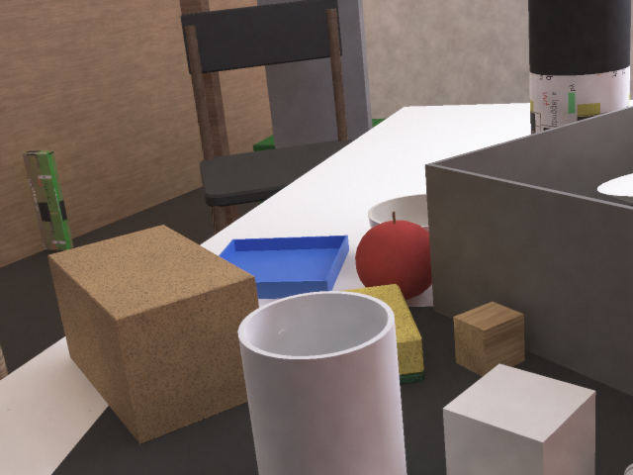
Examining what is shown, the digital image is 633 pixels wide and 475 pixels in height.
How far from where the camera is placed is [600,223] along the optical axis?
1.596 feet

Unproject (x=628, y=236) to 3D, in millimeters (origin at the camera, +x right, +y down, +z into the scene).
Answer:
(181, -1, 472)

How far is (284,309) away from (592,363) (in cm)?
21.7

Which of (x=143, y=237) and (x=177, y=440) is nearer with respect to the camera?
(x=177, y=440)

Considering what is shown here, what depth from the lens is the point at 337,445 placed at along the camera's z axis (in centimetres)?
38.0

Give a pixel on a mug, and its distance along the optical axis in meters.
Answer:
[323, 392], 0.371 meters

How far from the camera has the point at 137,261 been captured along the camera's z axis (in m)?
0.572

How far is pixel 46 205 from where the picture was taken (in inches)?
120.63

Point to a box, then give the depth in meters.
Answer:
(155, 327), 0.493 meters

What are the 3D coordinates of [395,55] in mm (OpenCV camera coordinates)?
(369, -852, 3820)

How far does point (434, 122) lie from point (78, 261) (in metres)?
0.871

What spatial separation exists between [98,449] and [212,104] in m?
2.034

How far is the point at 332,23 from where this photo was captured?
7.176 ft

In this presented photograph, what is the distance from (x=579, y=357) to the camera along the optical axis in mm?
530

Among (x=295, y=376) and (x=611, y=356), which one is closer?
(x=295, y=376)

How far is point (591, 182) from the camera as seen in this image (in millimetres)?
717

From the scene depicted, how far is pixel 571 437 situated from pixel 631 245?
13.4 cm

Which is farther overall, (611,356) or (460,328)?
(460,328)

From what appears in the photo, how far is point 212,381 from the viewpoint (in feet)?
1.717
